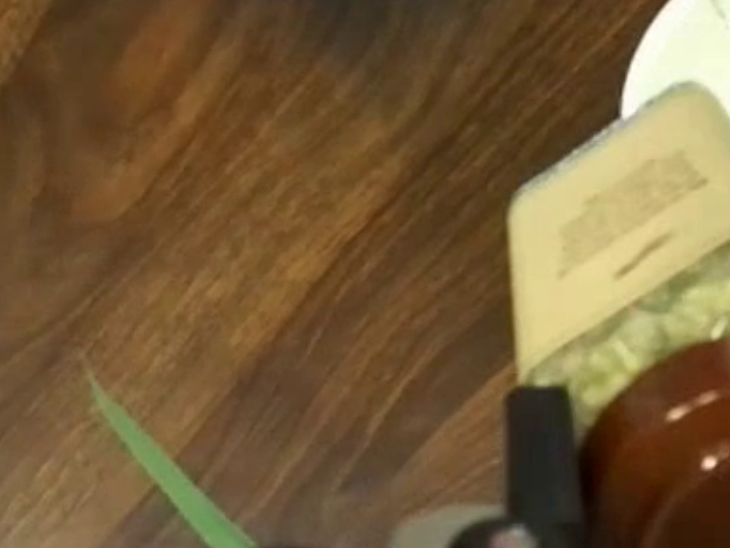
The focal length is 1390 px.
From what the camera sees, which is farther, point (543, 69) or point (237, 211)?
point (237, 211)

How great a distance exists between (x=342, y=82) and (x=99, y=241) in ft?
0.394

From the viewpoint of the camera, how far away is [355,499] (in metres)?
0.566

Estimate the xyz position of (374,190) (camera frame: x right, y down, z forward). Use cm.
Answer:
(0.4, -2.8, 48.0)

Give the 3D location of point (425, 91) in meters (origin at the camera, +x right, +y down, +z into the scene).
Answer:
(0.020, -0.059, 0.454)

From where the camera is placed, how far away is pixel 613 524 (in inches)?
5.92

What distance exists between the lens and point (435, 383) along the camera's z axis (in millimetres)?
521

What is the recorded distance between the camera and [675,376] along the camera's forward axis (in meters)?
0.151

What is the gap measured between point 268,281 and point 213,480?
0.109 metres

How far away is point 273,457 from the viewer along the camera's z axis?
22.14 inches

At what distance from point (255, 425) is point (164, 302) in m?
0.063

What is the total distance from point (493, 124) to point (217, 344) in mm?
148

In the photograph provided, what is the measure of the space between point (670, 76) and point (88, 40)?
0.228m

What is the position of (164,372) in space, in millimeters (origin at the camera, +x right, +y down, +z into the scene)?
(-77, 39, 551)

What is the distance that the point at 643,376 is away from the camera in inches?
6.11

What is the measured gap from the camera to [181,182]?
0.497 meters

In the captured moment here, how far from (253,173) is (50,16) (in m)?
0.083

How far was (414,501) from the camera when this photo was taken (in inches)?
21.98

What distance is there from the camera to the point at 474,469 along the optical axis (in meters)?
0.542

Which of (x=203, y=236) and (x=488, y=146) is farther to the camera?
(x=203, y=236)
